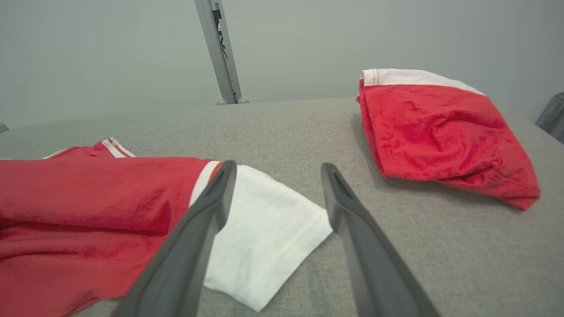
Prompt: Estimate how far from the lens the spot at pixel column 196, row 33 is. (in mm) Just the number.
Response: 573

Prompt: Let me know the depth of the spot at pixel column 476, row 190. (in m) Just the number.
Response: 0.176

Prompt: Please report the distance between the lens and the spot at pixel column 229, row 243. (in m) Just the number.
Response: 0.163

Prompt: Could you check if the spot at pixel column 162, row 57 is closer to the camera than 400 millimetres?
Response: no

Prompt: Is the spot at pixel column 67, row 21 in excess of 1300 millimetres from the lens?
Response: no

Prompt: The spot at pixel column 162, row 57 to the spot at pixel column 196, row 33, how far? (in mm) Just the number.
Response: 135

